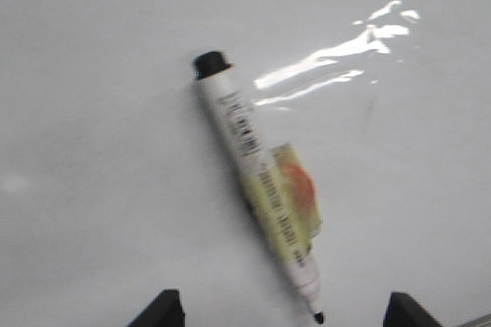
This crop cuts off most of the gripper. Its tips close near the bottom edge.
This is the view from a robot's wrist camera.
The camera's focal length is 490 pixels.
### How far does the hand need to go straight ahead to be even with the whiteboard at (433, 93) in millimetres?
125 millimeters.

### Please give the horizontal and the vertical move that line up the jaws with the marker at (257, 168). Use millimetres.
9 millimeters to the left, 10 millimeters up.

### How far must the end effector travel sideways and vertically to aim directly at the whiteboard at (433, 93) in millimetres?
70 millimeters to the right, 33 millimeters up.

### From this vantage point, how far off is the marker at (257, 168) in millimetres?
193 millimeters.

